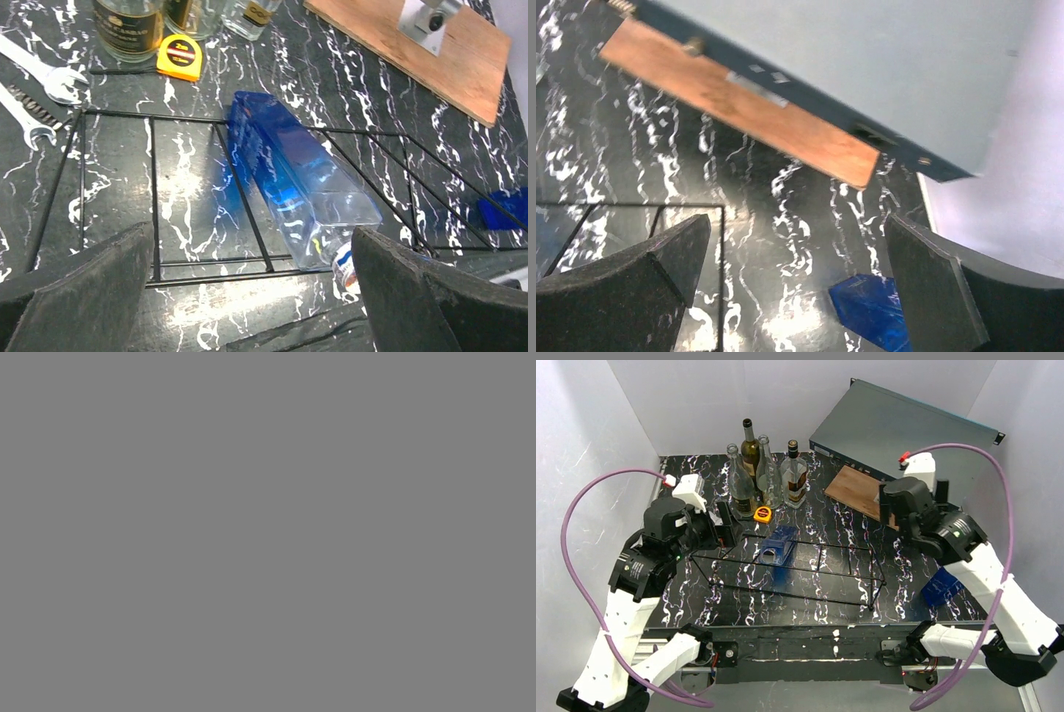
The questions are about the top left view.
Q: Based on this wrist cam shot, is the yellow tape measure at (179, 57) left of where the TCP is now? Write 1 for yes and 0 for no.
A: 1
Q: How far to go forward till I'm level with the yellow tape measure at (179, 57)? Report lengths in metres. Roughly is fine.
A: Around 0.34 metres forward.
